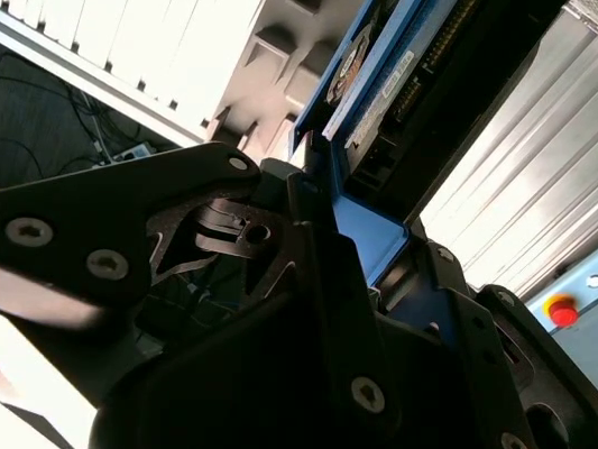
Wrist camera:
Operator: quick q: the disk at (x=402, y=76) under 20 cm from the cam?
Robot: Yes.
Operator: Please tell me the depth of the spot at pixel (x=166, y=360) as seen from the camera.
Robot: About 6.6 cm.
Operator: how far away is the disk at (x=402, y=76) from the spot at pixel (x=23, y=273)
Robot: About 10.8 cm.
